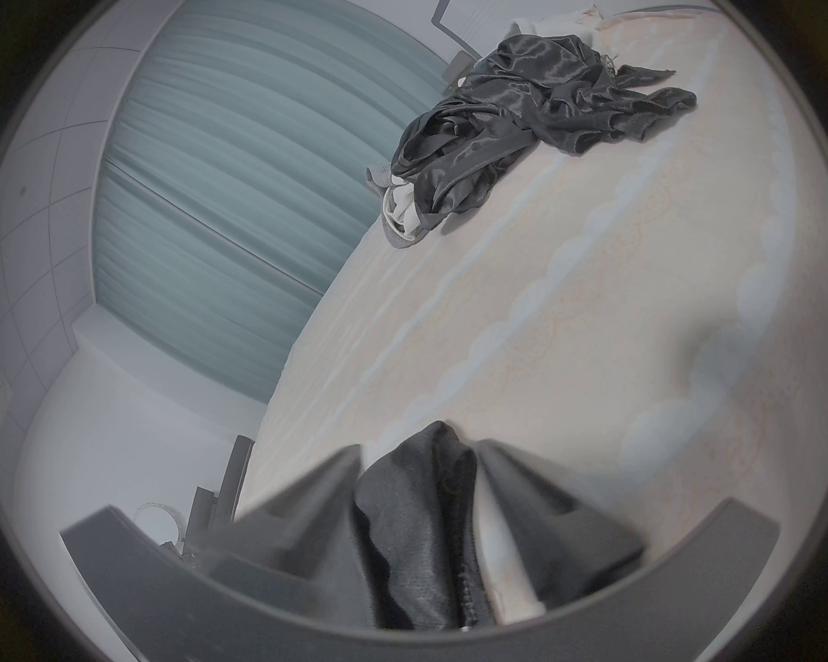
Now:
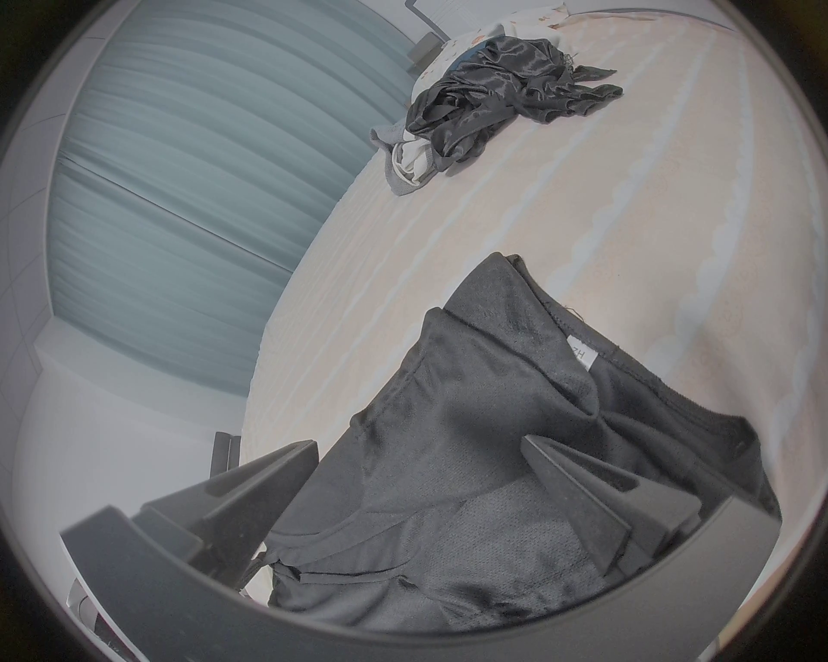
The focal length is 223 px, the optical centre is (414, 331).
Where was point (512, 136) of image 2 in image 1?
[527, 176]
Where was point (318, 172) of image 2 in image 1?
[349, 196]
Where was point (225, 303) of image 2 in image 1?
[257, 316]
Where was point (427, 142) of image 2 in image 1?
[413, 189]
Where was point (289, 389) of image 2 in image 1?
[282, 436]
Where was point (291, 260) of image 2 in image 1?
[321, 281]
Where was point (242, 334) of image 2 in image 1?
[271, 347]
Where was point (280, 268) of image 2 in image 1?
[309, 289]
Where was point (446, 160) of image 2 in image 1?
[432, 217]
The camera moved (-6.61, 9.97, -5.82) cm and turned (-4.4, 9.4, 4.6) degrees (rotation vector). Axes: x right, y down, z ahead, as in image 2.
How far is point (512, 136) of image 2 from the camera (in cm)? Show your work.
In image 1: (527, 176)
Lens distortion: too large to triangulate
Depth by eye ≈ 21.4 cm
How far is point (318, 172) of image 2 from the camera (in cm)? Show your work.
In image 1: (349, 196)
Lens distortion: too large to triangulate
Depth by eye ≈ 114.0 cm
